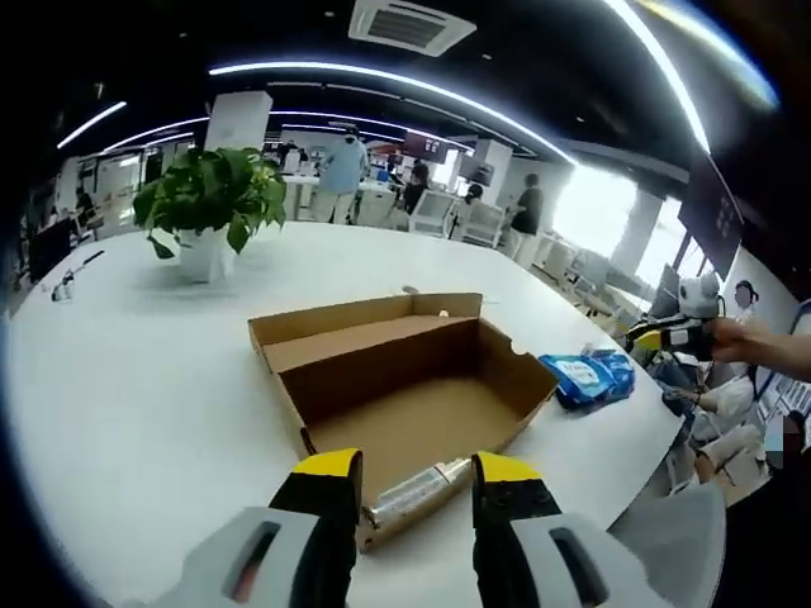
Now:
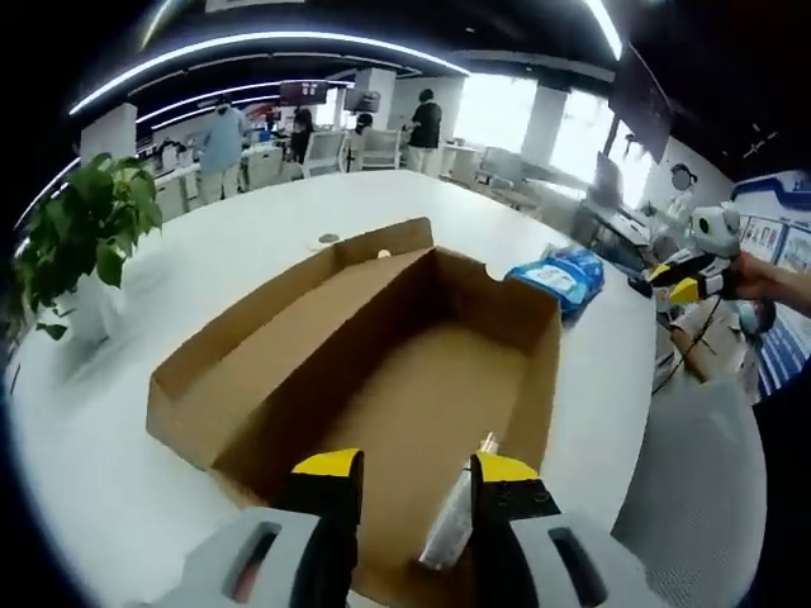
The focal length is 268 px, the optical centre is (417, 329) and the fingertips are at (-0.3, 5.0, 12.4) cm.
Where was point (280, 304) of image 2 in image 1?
[349, 323]
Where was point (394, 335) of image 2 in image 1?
[427, 371]
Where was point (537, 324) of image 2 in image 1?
[537, 396]
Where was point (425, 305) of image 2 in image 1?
[460, 360]
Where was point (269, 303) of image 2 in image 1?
[340, 320]
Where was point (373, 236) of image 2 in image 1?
[440, 297]
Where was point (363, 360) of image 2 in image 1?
[396, 376]
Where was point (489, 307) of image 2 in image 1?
[505, 373]
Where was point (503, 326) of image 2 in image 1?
[513, 393]
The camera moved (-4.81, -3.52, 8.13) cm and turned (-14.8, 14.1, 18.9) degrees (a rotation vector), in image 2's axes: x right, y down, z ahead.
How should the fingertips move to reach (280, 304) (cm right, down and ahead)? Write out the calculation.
In image 1: (349, 323)
Lens distortion: too large to triangulate
Estimated depth ≈ 28.7 cm
Right of the camera ≈ -16.2 cm
Down from the camera ≈ -3.0 cm
Offset = (right, down, depth) - fingertips = (-16.2, -3.0, 28.7) - (-0.3, 5.0, 12.4) = (-15.9, -8.0, 16.3) cm
Between the fingers? no
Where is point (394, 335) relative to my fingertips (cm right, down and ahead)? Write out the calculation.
In image 1: (427, 371)
Lens distortion: small
Corrected for the turn = (427, 371) rotated by (14.8, -14.1, -18.9) degrees = (363, 308)
Disparity in x = 363 - 394 = -31 px
Pixels from centre = 363 - 417 = -54 px
Depth = (focal length × move right - pixels from centre × move ahead) / disparity = (268 × (-4.81) - (-54) × 8.13) / (-31) = (-1289.08 - (-439.02)) / (-31) = -850.06 / (-31) = 27.4 cm
Right of the camera = (x - centre x) × depth / focal length = (394 - 417) × 27.4 / 268 = -2.4 cm
Down from the camera = (y - centre y) × depth / focal length = (335 - 329) × 27.4 / 268 = 0.6 cm
Offset = (right, down, depth) - fingertips = (-2.4, 0.6, 27.4) - (-0.3, 5.0, 12.4) = (-2.1, -4.4, 15.0) cm
Between the fingers? no
